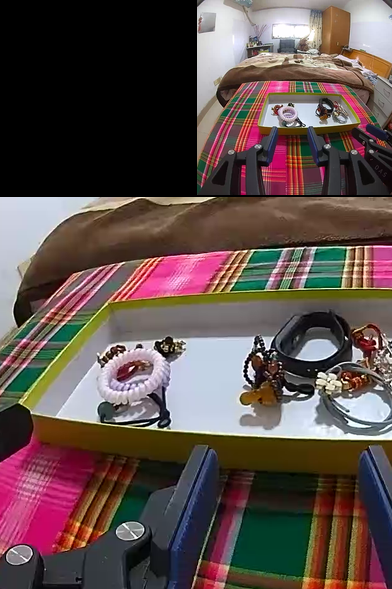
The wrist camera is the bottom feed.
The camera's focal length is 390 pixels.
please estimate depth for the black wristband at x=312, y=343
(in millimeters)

286

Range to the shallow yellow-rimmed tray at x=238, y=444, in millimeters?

200

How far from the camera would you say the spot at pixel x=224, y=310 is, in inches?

12.7

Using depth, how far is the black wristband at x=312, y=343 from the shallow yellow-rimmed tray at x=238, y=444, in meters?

0.126

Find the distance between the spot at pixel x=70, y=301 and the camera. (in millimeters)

473

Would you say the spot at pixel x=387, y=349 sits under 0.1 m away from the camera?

no

